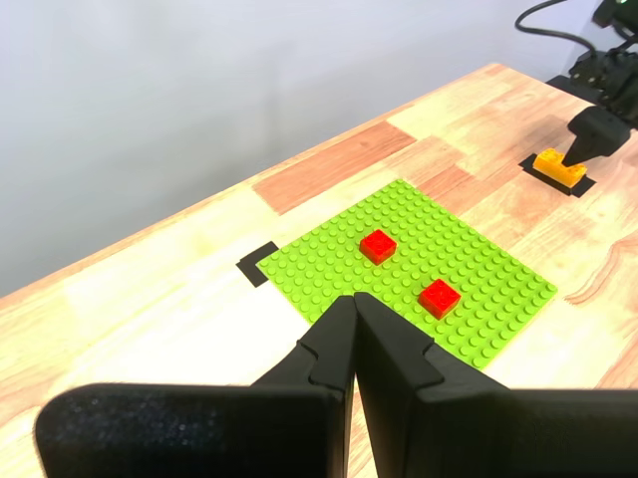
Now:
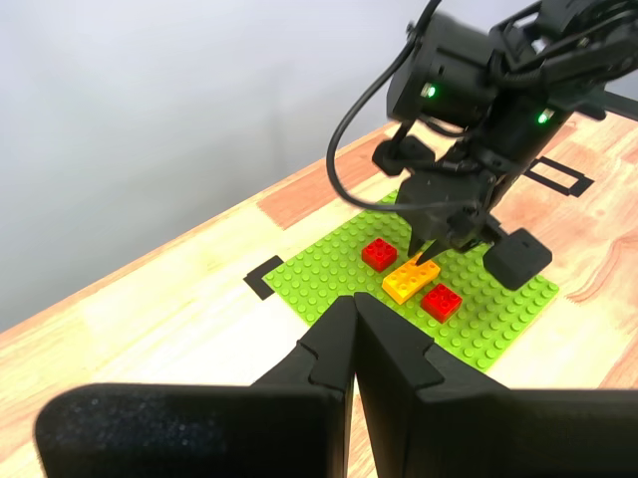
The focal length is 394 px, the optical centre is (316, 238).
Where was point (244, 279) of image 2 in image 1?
[237, 264]
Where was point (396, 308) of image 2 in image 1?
[392, 302]
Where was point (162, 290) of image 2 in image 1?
[151, 272]
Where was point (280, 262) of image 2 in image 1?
[275, 248]
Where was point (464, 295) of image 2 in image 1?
[462, 292]
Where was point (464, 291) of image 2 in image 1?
[462, 288]
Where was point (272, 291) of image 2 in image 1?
[266, 278]
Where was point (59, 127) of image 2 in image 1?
[45, 95]
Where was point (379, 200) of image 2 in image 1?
[379, 190]
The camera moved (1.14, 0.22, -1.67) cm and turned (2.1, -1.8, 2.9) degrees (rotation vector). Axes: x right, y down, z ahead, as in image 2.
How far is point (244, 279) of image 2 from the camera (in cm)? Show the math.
In image 1: (237, 264)
Lens distortion: small
Without the rotation = (237, 264) rotated by (-2.1, 1.8, -2.9) degrees = (251, 282)
Disparity in x = 251 - 244 = 7 px, too small to triangulate
Depth ≈ 49.7 cm
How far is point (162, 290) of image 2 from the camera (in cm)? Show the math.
In image 1: (151, 272)
Lens distortion: small
Without the rotation = (151, 272) rotated by (-2.1, 1.8, -2.9) degrees = (167, 294)
Disparity in x = 167 - 162 = 5 px, too small to triangulate
Depth ≈ 49.2 cm
